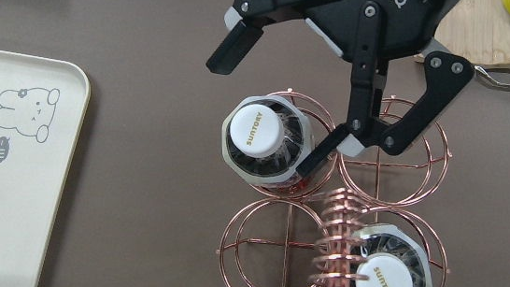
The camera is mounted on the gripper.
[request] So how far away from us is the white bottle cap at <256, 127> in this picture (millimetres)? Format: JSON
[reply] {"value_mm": 258}
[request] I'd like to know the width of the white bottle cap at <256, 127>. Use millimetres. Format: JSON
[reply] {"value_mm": 33}
